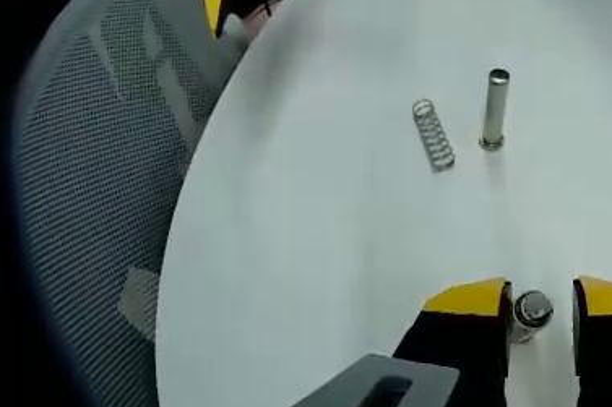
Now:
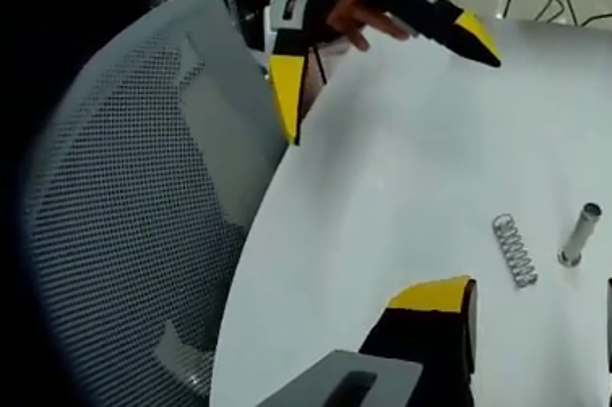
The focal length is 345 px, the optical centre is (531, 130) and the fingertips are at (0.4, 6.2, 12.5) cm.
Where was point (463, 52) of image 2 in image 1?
out of view
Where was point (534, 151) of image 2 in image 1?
[464, 49]
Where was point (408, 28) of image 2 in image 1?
out of view
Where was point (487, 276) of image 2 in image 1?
[407, 165]
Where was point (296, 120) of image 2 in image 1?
[224, 14]
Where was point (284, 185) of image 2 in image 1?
[229, 105]
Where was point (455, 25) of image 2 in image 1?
out of view
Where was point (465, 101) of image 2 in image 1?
[399, 11]
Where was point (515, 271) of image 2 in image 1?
[434, 156]
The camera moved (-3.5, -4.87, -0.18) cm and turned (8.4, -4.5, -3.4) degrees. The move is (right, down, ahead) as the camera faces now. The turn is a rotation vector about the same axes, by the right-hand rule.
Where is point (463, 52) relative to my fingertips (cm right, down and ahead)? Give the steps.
In image 1: out of view, so can't triangulate
Estimated depth ≈ 24.3 cm
Right of the camera ≈ -4.9 cm
Down from the camera ≈ -5.7 cm
From the fingertips = (right, down, depth) - fingertips = (-4.9, -5.7, 24.3) - (0.4, 6.2, 12.5) = (-5.3, -11.9, 11.8) cm
Would the fingertips close on that exact spot? no
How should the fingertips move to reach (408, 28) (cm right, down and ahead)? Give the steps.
In image 1: out of view, so can't triangulate
Estimated depth ≈ 25.3 cm
Right of the camera ≈ -9.8 cm
Down from the camera ≈ -8.1 cm
From the fingertips = (right, down, depth) - fingertips = (-9.8, -8.1, 25.3) - (0.4, 6.2, 12.5) = (-10.2, -14.3, 12.8) cm
Would the fingertips close on that exact spot? no
